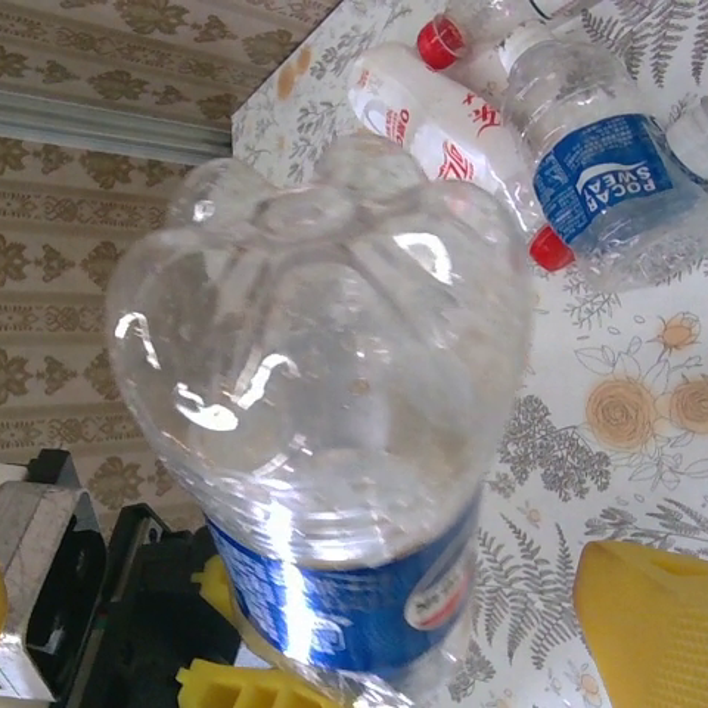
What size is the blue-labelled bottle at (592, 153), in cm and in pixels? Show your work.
Real span ≈ 16.2 cm
Endpoints: (513, 34), (673, 274)
Apparent span = sqrt((673 - 513)^2 + (274 - 34)^2) = 288 px
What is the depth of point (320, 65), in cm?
58.6
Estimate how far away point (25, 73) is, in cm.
64.9
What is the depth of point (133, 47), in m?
0.62
